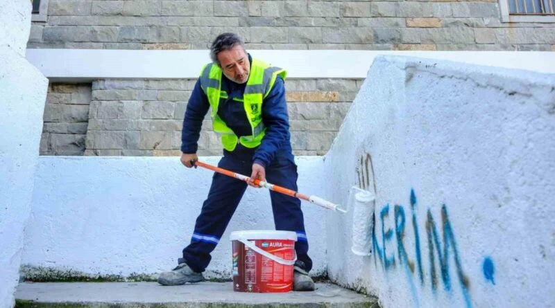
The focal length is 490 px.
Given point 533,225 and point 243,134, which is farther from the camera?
point 243,134

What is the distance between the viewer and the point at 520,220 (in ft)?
3.46

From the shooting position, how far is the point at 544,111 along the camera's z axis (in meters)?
0.99

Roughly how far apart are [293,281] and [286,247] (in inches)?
9.4

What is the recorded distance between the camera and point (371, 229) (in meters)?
2.32

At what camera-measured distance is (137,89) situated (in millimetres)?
5555

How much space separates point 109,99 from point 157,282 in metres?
2.95

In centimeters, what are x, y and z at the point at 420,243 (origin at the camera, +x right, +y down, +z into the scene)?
(49, 30, 167)

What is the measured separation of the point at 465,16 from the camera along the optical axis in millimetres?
5844

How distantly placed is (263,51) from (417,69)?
13.4 feet

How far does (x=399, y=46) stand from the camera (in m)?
5.75

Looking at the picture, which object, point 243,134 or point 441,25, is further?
point 441,25

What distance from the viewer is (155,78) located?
5.56 metres

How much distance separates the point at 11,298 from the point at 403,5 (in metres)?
5.19

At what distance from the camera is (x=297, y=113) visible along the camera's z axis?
5.52m

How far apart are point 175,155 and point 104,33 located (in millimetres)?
1720

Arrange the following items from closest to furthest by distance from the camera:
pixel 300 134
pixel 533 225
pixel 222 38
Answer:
pixel 533 225 < pixel 222 38 < pixel 300 134

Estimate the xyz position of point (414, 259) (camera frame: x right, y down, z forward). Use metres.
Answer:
(0.48, 0.37, 1.73)

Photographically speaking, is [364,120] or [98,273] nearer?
[364,120]

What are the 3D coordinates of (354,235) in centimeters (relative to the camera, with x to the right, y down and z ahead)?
(37, 40, 239)

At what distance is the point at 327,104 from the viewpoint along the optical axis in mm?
5570

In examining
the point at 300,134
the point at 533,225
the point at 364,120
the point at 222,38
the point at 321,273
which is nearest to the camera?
the point at 533,225

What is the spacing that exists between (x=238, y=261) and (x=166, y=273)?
559 mm
